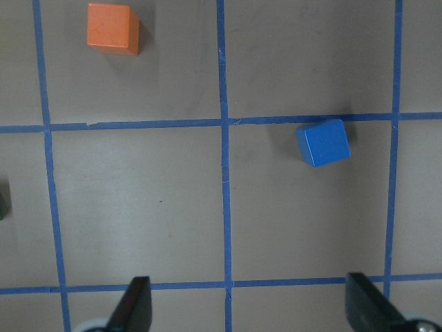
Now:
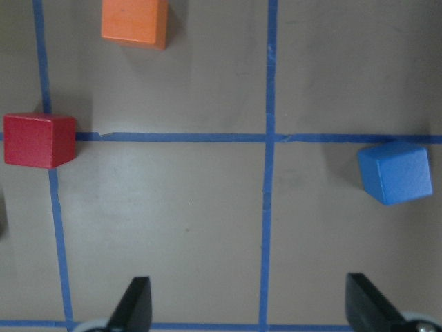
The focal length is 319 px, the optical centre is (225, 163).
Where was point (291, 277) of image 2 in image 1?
[249, 238]
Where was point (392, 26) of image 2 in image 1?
[313, 30]
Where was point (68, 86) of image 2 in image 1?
[61, 86]
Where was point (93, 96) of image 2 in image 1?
[81, 93]
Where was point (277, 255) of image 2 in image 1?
[237, 220]
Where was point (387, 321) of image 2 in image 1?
on the gripper
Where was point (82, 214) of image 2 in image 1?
[73, 191]
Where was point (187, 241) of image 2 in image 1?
[161, 210]
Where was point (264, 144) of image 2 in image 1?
[220, 127]
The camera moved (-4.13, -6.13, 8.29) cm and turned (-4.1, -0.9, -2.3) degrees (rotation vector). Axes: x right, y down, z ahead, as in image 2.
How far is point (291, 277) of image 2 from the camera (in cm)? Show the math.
In image 1: (249, 238)
Lens distortion: small
Without the rotation = (249, 238) rotated by (4.1, 0.9, 2.3) degrees = (251, 215)
Shift in y = 215 - 277 = -62 px
Pixels from centre = 215 - 163 = 52 px
Depth = (focal length * move down - pixels from centre * move ahead) / shift = (319 * (-6.13) - 52 * 8.29) / (-62) = (-1955.47 - 431.08) / (-62) = -2386.55 / (-62) = 38.5 cm
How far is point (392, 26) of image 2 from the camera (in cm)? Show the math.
In image 1: (313, 30)
Lens distortion: small
Without the rotation = (313, 30) rotated by (4.1, 0.9, 2.3) degrees = (327, 6)
Shift in x = 327 - 392 = -65 px
Pixels from centre = 327 - 225 = 102 px
Depth = (focal length * move right - pixels from centre * move ahead) / shift = (319 * (-4.13) - 102 * 8.29) / (-65) = (-1317.47 - 845.58) / (-65) = -2163.05 / (-65) = 33.3 cm
